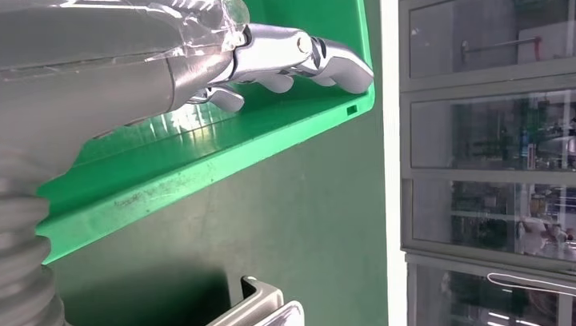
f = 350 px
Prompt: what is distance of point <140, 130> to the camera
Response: It's roughly 11.7 in from the lens.

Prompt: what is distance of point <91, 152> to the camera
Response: It's roughly 10.6 in from the lens.

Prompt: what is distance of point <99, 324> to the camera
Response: It's roughly 10.7 in from the lens.

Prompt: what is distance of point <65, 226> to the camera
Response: It's roughly 5.8 in from the lens.

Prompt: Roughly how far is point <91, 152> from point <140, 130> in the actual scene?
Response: Around 1.7 in.

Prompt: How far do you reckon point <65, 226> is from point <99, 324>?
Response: Straight line: 6.8 in.

